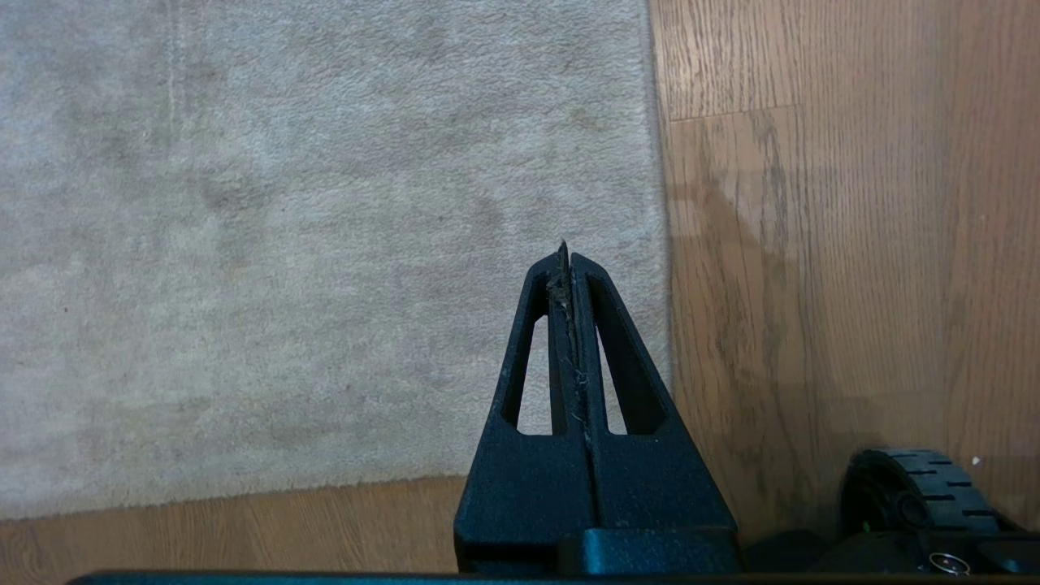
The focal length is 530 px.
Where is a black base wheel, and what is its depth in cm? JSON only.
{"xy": [907, 492], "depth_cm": 46.6}
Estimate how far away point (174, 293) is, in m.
0.563
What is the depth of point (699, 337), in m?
0.550
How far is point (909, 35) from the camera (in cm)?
49.2
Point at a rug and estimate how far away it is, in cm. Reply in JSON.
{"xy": [301, 171], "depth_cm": 53.3}
